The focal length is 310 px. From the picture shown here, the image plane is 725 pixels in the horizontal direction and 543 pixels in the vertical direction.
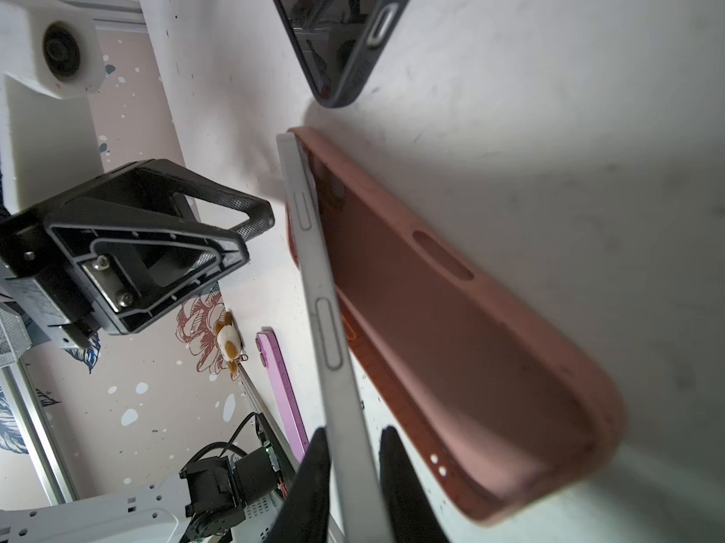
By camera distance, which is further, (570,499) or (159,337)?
(159,337)

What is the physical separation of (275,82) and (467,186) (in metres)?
0.130

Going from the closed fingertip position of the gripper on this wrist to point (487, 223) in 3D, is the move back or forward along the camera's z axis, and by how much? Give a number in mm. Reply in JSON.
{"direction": "back", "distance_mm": 20}

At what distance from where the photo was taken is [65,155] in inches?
5.89

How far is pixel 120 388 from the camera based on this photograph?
0.638 metres

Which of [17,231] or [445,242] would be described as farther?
[17,231]

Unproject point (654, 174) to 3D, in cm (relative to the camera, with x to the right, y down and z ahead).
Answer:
(4.6, -1.4, 4.8)

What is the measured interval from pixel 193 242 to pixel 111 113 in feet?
2.217

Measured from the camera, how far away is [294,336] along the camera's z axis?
0.845ft

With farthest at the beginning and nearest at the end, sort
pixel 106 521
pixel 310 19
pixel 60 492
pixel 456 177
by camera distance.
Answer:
1. pixel 60 492
2. pixel 106 521
3. pixel 310 19
4. pixel 456 177

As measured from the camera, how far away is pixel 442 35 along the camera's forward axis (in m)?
0.070

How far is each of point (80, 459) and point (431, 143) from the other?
0.886 meters

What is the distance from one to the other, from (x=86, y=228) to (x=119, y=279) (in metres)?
0.028

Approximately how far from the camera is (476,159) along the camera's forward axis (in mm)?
72

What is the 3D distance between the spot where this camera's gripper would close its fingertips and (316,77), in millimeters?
115

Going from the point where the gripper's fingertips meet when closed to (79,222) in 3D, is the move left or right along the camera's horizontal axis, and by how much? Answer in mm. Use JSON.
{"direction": "left", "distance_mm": 118}

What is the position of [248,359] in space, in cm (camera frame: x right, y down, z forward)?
(-21.1, 15.1, 55.9)

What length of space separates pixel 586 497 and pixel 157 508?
0.486 m

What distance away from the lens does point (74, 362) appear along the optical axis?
0.593 metres

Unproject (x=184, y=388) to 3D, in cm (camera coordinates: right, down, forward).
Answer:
(-41.3, 25.4, 70.2)

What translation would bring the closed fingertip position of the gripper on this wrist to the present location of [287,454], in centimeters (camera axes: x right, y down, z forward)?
(-11.0, 20.8, 36.4)

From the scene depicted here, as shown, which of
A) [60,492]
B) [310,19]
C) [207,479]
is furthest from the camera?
[60,492]

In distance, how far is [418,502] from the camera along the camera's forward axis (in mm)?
66

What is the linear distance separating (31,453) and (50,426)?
0.142 ft

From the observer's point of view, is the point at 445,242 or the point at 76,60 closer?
the point at 445,242

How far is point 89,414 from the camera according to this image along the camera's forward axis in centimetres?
61.3

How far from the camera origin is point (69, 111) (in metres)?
0.144
